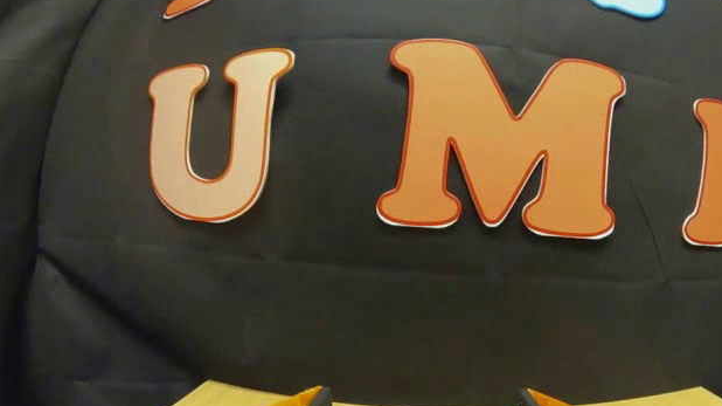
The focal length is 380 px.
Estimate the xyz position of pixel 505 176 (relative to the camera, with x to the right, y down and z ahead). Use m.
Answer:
(0.230, -0.053, 0.569)

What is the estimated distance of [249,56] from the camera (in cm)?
64.3

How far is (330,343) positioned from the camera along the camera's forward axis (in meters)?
0.657

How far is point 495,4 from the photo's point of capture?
1.849ft

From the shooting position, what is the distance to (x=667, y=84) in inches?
20.32

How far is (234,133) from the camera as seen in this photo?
65.3 centimetres

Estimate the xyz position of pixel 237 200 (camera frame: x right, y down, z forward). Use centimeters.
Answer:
(-22.4, -0.9, 65.4)

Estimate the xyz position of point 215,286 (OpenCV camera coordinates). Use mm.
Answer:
(-288, 173, 674)

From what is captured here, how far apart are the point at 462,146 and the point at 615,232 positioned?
1.082 ft

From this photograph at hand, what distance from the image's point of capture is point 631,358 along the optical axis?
554 mm

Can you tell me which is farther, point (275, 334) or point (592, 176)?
point (275, 334)

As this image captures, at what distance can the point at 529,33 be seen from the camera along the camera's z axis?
556mm

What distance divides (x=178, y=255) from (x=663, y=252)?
949mm

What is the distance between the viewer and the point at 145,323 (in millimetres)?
682

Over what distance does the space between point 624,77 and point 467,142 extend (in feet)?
1.143

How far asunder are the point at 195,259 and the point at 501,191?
0.578 m

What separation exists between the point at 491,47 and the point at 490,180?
269mm

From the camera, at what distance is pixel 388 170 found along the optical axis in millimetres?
610

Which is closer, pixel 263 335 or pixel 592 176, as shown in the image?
pixel 592 176

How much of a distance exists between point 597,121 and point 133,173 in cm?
89.8
